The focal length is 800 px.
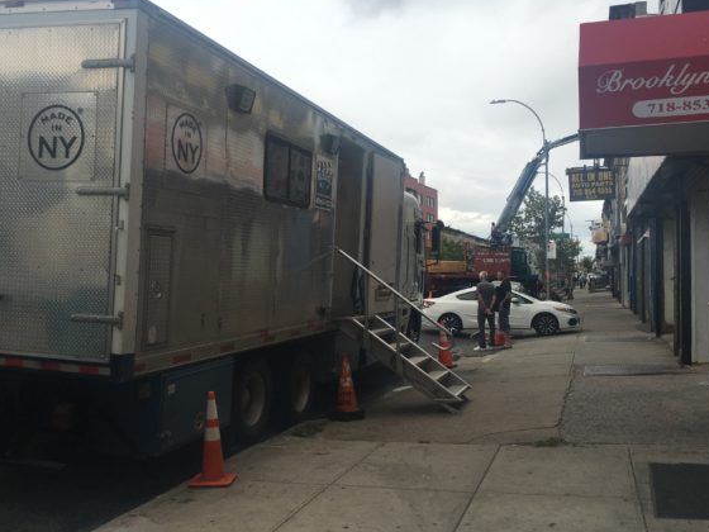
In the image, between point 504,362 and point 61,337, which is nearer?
point 61,337

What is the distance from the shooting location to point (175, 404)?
20.0 feet

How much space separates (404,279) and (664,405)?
16.9ft

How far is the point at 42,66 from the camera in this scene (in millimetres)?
5588

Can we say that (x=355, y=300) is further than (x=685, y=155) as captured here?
Yes

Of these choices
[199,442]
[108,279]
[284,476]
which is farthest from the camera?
[199,442]

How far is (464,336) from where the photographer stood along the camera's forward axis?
21.0 meters

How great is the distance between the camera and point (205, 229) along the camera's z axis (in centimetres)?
644

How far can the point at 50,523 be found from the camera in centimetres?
561

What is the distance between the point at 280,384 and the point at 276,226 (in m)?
1.84

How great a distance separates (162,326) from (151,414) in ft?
2.18

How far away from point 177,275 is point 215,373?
43.0 inches

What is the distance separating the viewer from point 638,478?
610 cm

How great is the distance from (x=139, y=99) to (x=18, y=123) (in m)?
0.93

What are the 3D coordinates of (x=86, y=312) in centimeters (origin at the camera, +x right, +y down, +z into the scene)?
(-182, 31, 543)

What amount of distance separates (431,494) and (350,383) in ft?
11.2

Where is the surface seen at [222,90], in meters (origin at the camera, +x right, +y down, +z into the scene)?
(-1.10, -1.46, 6.63)

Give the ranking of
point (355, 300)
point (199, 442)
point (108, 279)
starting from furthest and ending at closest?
point (355, 300) > point (199, 442) > point (108, 279)

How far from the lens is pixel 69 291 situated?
547cm

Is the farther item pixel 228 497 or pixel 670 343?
pixel 670 343

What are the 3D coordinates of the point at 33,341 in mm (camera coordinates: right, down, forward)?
(-2235, 524, 5566)

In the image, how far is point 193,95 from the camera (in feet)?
20.3

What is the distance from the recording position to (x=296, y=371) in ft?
29.4
